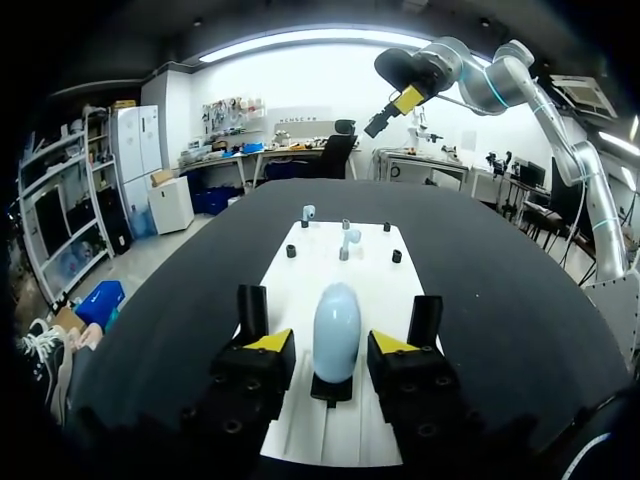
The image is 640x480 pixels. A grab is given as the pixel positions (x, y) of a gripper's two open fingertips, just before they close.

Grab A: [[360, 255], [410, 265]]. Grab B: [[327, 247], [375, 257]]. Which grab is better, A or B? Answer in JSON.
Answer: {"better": "B", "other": "finger_hits_object"}

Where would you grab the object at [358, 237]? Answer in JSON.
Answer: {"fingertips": [[321, 256], [376, 248]]}

